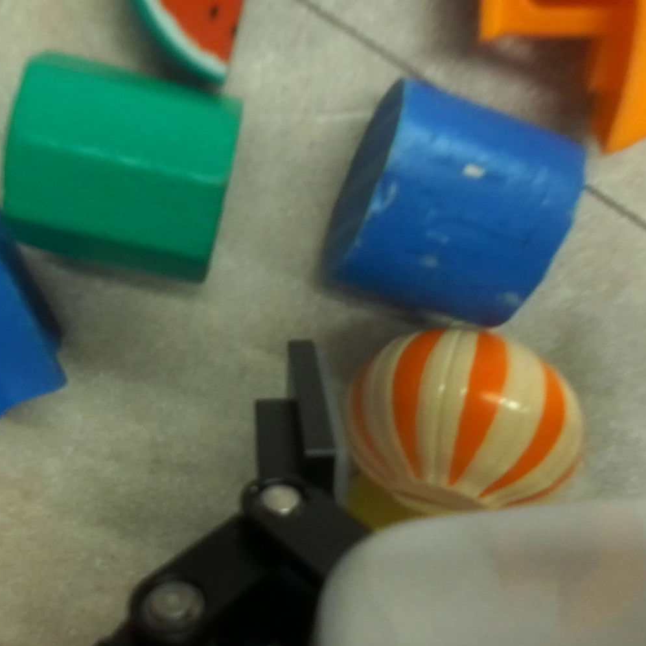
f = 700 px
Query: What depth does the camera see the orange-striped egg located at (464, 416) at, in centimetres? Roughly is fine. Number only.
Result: 14
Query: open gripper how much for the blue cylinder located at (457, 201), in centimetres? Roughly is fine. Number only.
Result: 5
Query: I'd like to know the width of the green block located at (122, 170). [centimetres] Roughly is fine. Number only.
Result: 4
